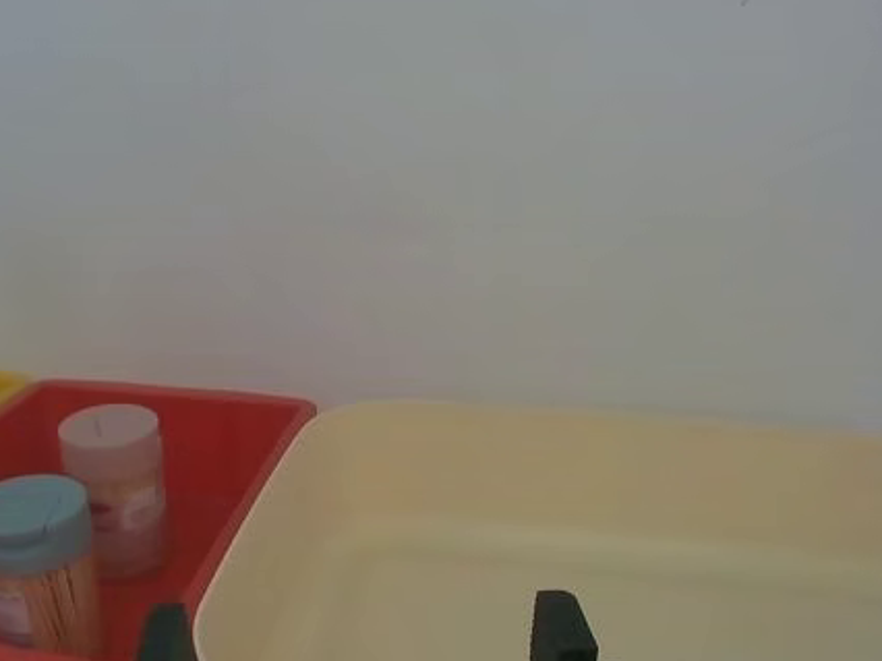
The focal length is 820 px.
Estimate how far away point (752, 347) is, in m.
0.488
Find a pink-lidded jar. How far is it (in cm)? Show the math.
Pixel: (108, 442)
Opposite edges: (105, 404), (129, 575)
Apparent span = sqrt((129 - 105)**2 + (575 - 404)**2) = 173 px
Actual span ~ 8.9 cm
Depth = focal length * actual span / apparent span = 820 * 8.9 / 173 = 42.2 cm
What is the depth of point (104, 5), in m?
0.481
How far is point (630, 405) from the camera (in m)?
0.516
